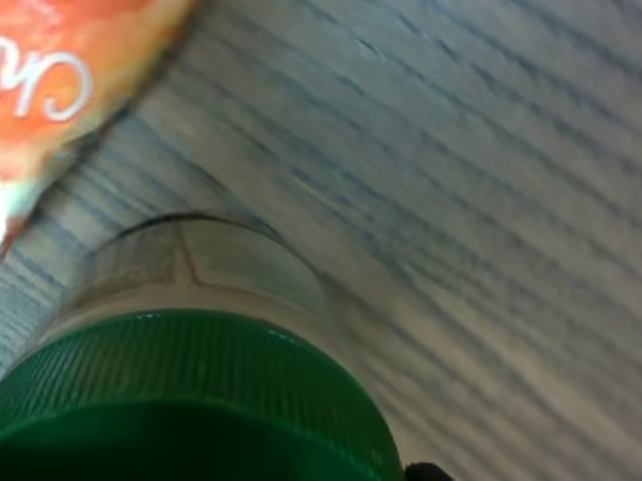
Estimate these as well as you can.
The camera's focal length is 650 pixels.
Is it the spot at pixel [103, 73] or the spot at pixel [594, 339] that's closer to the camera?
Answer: The spot at pixel [103, 73]
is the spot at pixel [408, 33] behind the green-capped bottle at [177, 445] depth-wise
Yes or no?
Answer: Yes
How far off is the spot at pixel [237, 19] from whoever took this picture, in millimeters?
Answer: 137 mm
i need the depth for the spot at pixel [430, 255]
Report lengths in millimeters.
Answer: 156 mm
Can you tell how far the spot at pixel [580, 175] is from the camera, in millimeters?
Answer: 157 mm
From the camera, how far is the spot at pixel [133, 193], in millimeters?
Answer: 142 mm
